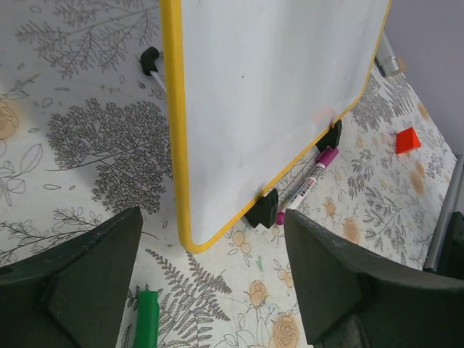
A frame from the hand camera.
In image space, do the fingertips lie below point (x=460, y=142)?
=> Yes.
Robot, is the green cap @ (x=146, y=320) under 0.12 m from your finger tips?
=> Yes.
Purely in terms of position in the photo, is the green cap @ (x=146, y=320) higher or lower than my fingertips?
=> Lower.
